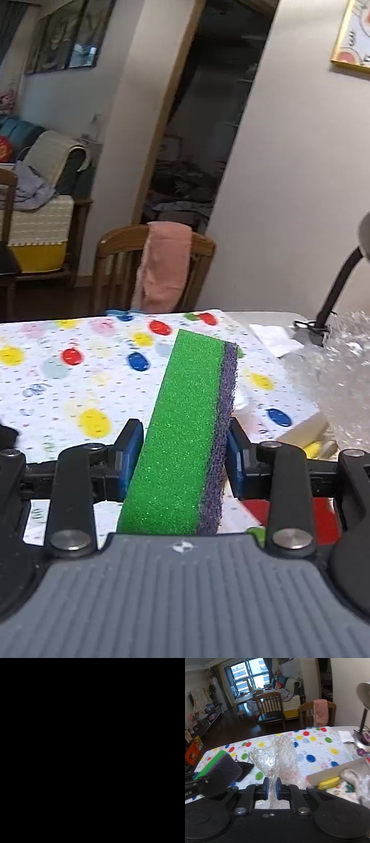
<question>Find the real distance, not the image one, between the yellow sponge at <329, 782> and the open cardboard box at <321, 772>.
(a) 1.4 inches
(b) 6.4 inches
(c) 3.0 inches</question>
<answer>(c)</answer>
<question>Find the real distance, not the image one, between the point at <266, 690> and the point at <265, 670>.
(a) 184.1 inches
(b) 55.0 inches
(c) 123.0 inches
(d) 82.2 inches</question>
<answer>(b)</answer>
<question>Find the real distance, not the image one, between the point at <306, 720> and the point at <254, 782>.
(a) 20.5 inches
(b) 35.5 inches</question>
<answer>(b)</answer>
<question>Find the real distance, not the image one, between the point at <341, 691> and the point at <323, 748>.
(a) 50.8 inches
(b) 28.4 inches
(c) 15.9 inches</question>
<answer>(b)</answer>
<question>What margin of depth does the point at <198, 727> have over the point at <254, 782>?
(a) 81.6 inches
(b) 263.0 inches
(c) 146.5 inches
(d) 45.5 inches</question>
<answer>(a)</answer>
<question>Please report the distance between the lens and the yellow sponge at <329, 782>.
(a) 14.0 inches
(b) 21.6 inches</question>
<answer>(a)</answer>
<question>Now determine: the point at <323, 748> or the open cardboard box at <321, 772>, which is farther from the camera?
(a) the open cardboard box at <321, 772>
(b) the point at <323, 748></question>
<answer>(b)</answer>
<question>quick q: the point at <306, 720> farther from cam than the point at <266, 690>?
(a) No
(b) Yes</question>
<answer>(a)</answer>
